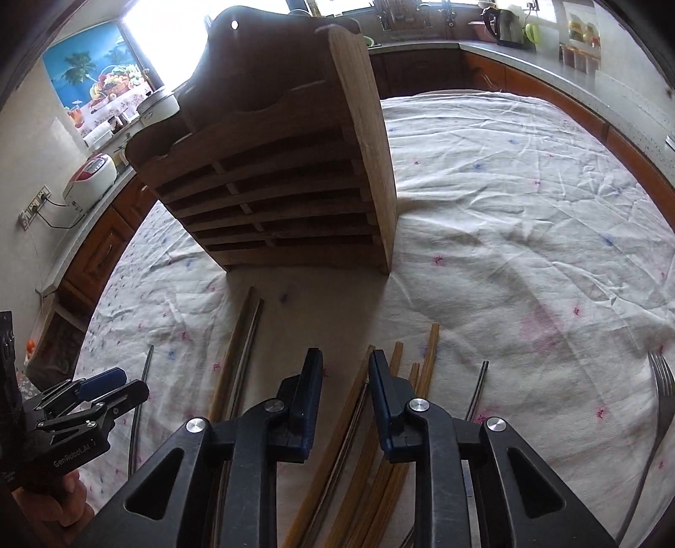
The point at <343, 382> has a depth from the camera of 13.0 cm.
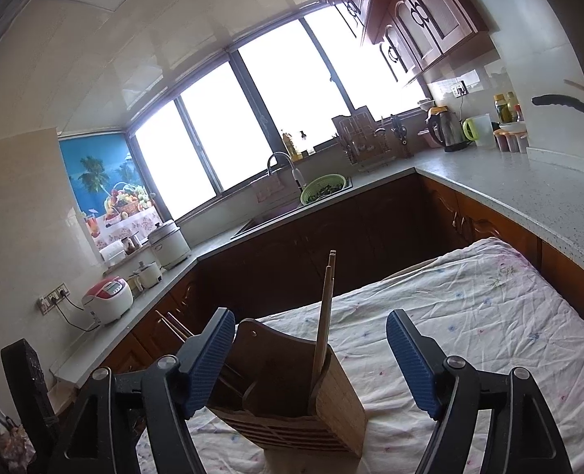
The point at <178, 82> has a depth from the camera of 186.7 cm.
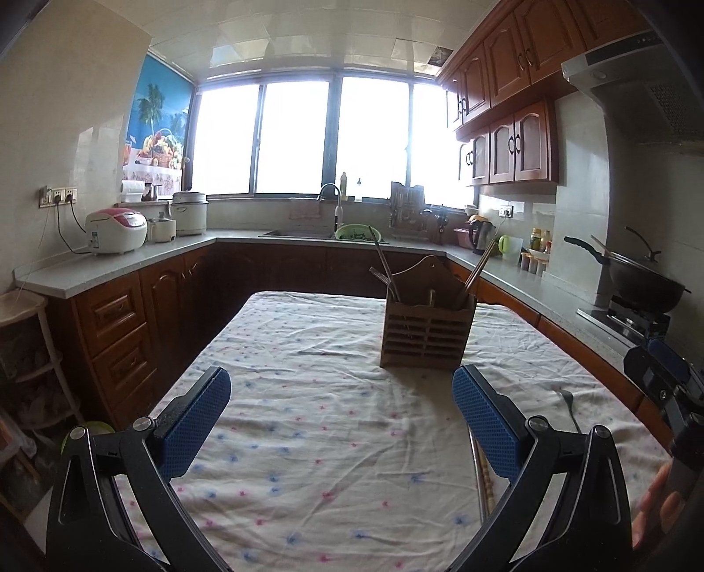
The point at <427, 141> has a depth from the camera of 203.5 cm.
